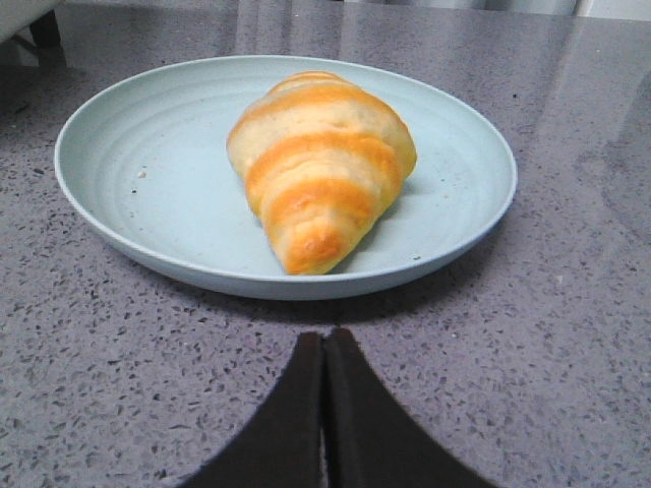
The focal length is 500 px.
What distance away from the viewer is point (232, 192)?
235mm

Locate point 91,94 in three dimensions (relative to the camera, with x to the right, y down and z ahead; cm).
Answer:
(-14.8, -8.7, 31.2)

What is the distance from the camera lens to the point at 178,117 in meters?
0.280

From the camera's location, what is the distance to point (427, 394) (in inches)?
6.23

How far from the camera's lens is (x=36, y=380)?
151 millimetres

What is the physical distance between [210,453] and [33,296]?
91 millimetres

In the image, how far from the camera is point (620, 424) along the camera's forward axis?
6.14 inches

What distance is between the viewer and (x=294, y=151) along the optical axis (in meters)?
0.198

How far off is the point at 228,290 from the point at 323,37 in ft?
1.097

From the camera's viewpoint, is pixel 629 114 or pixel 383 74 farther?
pixel 629 114

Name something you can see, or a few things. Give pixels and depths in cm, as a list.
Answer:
- pale green plate [154, 218]: 21.4 cm
- bread [320, 168]: 19.2 cm

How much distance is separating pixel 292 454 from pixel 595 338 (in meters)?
0.155

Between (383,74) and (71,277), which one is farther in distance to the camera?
(383,74)

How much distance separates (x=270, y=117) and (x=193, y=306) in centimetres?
8.4

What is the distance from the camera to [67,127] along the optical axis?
217mm

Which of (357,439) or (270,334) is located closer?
(357,439)

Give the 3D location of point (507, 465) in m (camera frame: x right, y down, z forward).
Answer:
(0.050, 0.066, 0.142)

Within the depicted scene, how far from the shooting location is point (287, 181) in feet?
0.635
